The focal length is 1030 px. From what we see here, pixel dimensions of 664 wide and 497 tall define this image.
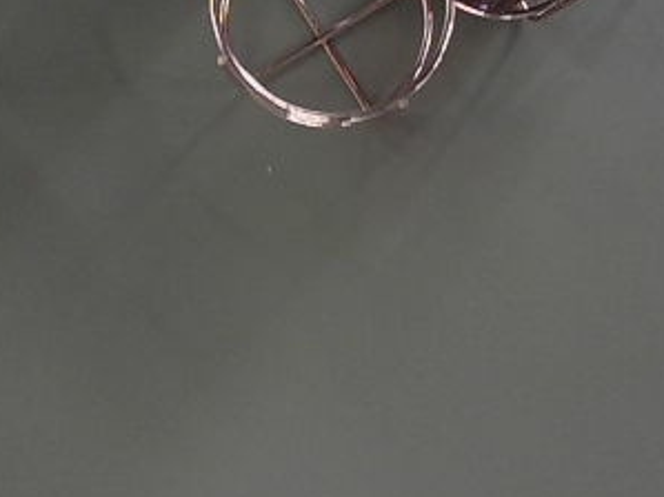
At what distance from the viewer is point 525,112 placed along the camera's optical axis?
48.9 cm

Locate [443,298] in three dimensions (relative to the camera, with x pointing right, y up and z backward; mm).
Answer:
(53, -24, -494)

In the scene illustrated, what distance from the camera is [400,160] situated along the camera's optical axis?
48.9 cm

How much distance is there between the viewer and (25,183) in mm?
487

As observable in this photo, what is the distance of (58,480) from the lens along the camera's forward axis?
0.497 meters

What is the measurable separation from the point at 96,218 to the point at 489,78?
196 mm

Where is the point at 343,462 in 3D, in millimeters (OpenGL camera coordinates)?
(6, -100, -498)

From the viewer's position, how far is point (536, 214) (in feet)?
1.614

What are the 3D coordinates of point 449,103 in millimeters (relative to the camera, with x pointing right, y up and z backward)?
(56, 69, -488)

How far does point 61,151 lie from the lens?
0.486 m

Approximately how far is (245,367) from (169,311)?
4.4cm

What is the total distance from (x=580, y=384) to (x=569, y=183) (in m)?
0.097

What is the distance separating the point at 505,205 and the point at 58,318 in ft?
0.705

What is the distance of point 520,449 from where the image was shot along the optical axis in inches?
19.66

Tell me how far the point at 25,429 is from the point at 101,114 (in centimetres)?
14.9

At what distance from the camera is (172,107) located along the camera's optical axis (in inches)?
19.12

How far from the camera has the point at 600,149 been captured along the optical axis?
0.490 meters

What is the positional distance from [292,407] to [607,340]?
153 millimetres
